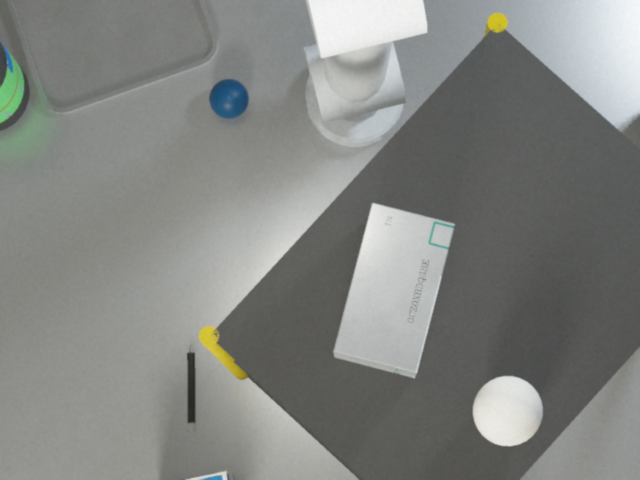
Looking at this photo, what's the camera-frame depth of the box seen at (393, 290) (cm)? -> Roughly 181 centimetres from the viewpoint.
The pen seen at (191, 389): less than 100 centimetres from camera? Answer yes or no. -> No
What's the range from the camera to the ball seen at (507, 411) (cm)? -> 182 centimetres or so.
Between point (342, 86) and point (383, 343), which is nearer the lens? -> Looks like point (383, 343).
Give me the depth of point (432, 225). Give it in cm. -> About 182 centimetres from the camera.
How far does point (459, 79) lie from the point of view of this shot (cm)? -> About 191 centimetres from the camera.
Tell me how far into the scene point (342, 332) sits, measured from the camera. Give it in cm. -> It's 181 centimetres away.
